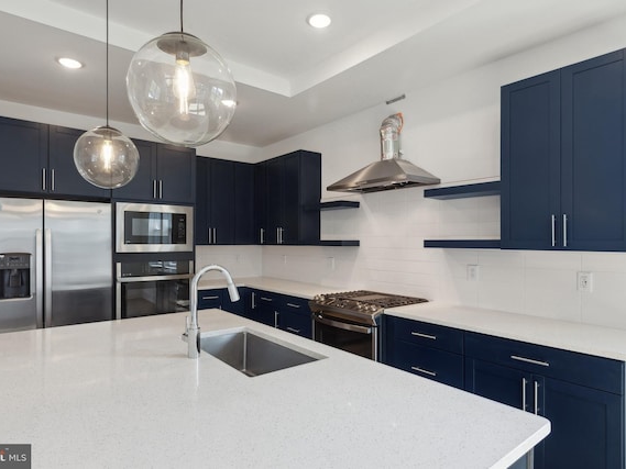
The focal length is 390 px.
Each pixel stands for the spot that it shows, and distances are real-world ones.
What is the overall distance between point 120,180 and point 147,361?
1150 mm

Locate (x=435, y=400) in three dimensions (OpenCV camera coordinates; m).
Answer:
(0.39, 0.53, 1.25)

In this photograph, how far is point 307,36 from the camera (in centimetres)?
271

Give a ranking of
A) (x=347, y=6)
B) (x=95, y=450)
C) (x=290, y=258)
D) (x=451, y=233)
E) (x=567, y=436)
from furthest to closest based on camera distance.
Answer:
(x=290, y=258), (x=451, y=233), (x=347, y=6), (x=567, y=436), (x=95, y=450)

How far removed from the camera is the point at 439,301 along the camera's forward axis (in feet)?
10.2

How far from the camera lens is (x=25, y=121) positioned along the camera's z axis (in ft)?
10.3

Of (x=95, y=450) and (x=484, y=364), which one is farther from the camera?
(x=484, y=364)

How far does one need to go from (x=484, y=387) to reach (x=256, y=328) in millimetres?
1347

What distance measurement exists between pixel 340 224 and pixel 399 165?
1.19 m

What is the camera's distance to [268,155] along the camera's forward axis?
16.9ft

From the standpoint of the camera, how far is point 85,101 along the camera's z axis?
3.50 meters

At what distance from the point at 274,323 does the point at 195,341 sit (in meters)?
2.28

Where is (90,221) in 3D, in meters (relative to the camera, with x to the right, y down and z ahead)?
(-1.92, -0.11, 3.34)

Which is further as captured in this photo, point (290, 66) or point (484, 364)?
point (290, 66)

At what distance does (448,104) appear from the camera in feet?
10.1

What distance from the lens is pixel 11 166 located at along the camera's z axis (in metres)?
3.08

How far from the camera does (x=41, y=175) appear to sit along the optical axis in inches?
126

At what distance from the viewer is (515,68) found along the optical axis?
106 inches

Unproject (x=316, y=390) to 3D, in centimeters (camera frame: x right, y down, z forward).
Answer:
(1, 53, 132)

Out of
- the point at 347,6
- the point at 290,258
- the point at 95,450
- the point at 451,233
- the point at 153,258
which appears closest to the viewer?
the point at 95,450

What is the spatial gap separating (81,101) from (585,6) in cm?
382

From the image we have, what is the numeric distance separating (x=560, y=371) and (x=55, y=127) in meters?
3.98
